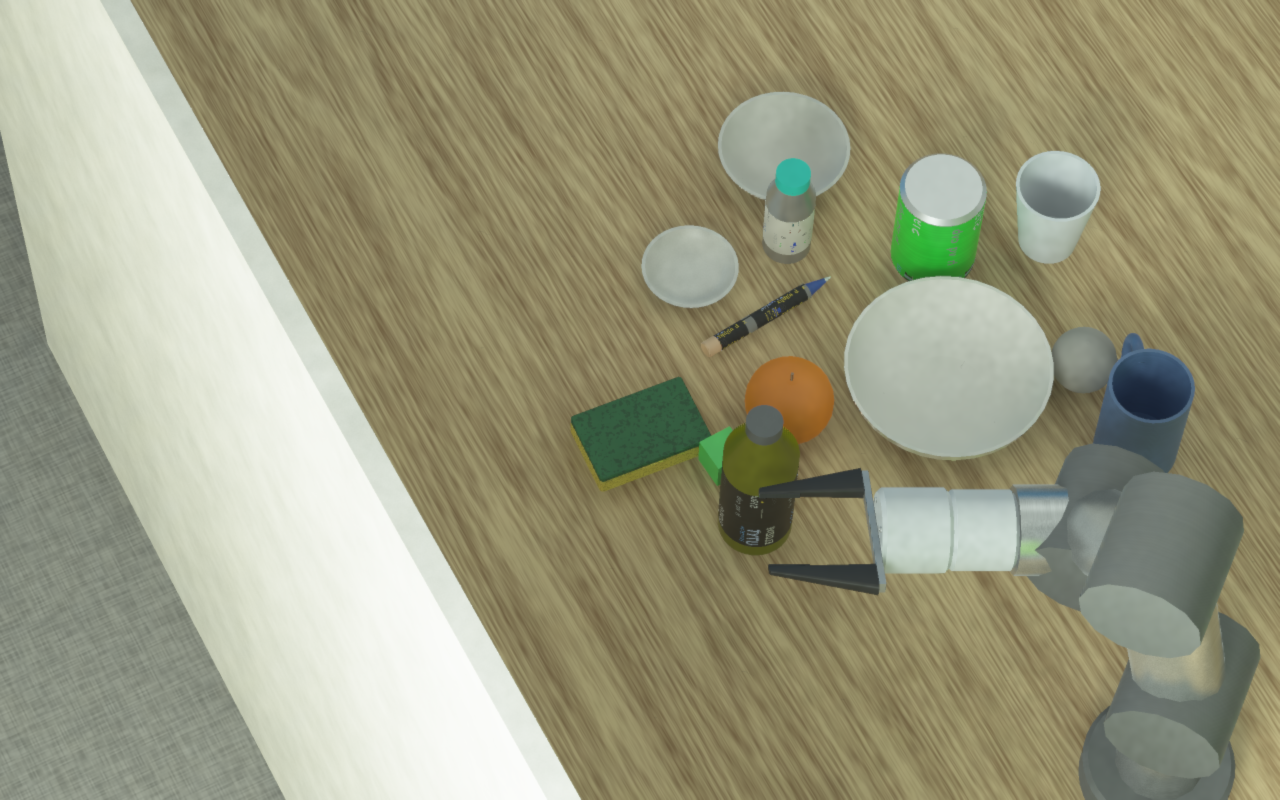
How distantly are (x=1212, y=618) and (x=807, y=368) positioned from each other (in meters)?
0.501

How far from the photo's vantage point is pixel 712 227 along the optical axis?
3346 millimetres

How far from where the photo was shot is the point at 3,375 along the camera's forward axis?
3.969 meters

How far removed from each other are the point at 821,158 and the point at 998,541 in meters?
0.518

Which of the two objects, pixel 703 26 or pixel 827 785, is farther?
pixel 703 26

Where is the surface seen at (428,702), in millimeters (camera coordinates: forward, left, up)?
(2783, 154, -221)

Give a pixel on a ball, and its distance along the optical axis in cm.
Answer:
[1083, 359], 322.5 cm

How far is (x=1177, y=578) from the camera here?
2.750 m

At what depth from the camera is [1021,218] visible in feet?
10.802

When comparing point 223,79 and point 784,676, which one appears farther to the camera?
point 223,79

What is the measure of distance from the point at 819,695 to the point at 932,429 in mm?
269

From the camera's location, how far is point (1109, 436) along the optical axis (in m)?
3.187

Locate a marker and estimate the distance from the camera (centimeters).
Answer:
(761, 317), 328.5 centimeters

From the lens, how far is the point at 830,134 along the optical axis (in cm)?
337.6

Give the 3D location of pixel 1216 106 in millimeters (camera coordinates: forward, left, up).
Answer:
(3422, -517, 263)

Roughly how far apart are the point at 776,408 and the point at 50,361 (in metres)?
1.078

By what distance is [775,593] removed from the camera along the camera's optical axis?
10.390 feet

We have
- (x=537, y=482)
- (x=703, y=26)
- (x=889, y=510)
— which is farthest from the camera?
(x=703, y=26)

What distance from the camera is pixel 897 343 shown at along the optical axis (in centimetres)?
327.8
